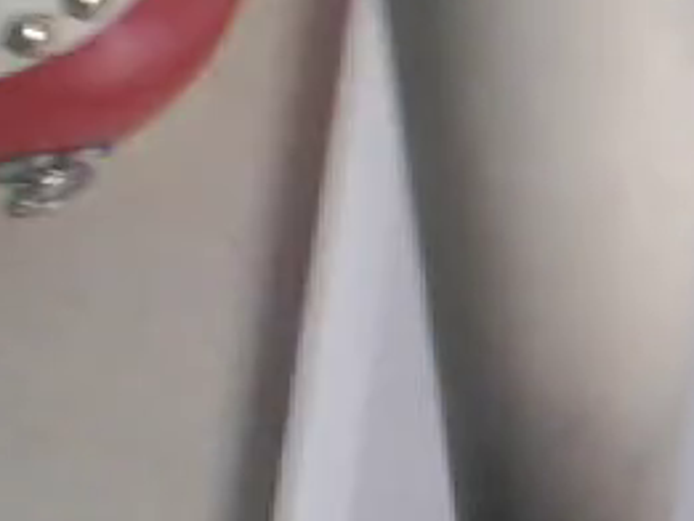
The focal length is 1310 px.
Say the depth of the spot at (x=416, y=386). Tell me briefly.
Roughly 34.7 centimetres.

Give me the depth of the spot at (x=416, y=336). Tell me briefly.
It's roughly 34.9 centimetres from the lens.

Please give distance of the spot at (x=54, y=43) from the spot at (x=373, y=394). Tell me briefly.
13.1 centimetres or so.

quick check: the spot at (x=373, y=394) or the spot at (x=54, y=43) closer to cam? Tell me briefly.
The spot at (x=54, y=43) is closest.

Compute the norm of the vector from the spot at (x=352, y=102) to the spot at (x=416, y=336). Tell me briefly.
That's roughly 6.4 centimetres.

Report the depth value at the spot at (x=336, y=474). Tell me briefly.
Somewhere near 34.2 centimetres.

